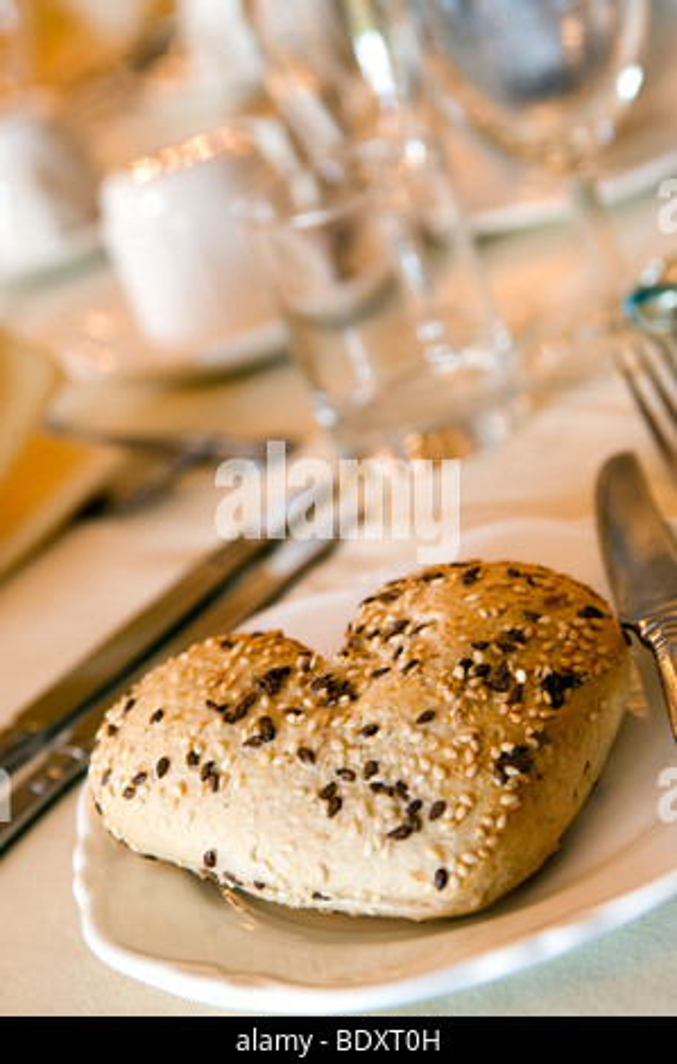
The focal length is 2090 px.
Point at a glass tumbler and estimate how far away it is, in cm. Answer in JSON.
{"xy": [386, 302], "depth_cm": 65.3}
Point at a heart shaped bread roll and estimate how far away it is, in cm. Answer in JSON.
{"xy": [374, 748], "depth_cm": 43.2}
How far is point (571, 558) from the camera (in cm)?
50.3
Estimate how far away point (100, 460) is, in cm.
67.1
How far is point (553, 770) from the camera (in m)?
0.426
